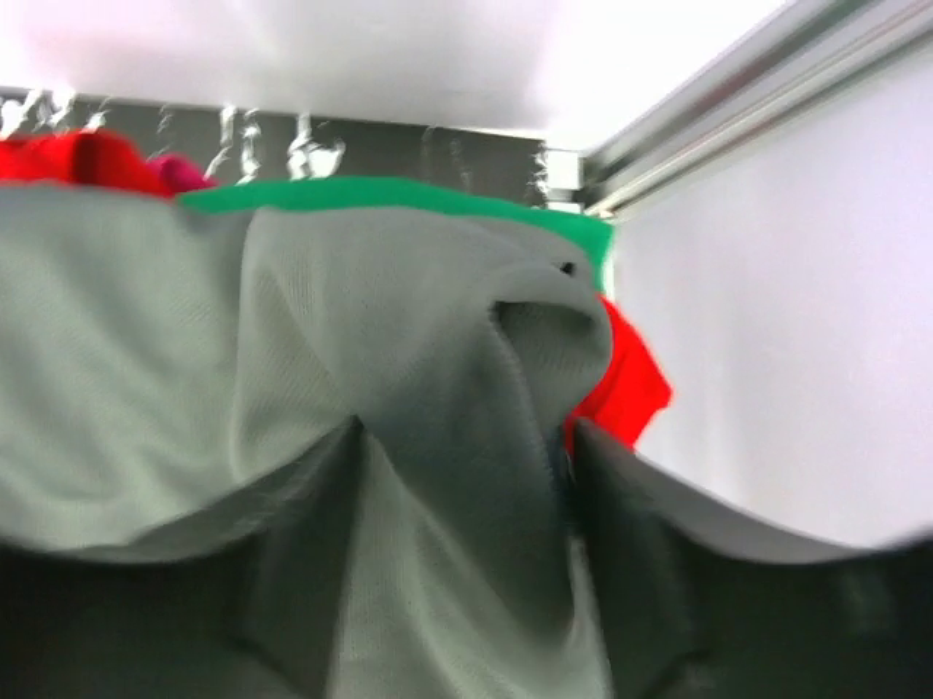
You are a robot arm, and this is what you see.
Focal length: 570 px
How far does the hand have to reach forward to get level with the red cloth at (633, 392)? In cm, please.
Still 2.3 cm.
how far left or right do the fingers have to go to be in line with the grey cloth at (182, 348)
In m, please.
0.082 m left, roughly.
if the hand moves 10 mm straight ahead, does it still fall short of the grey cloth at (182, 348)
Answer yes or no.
yes
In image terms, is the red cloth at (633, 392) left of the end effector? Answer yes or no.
no
